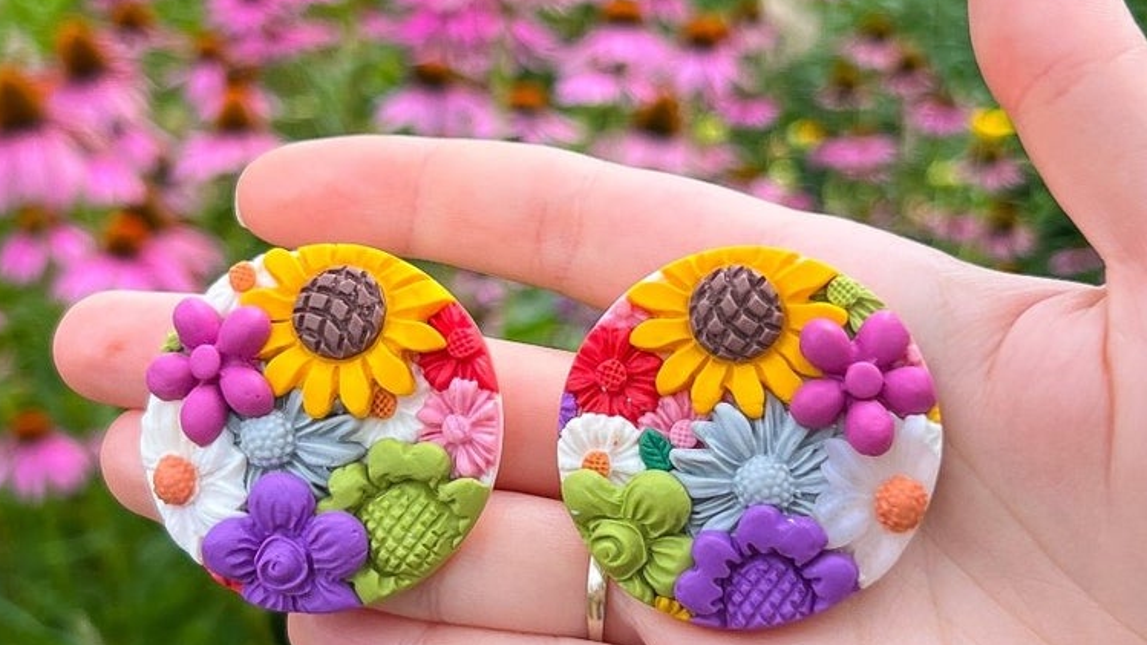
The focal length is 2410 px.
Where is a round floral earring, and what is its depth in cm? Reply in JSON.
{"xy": [749, 440], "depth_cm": 28.7}
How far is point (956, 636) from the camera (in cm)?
28.5
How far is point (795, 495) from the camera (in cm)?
28.4
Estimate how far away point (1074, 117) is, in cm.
25.9
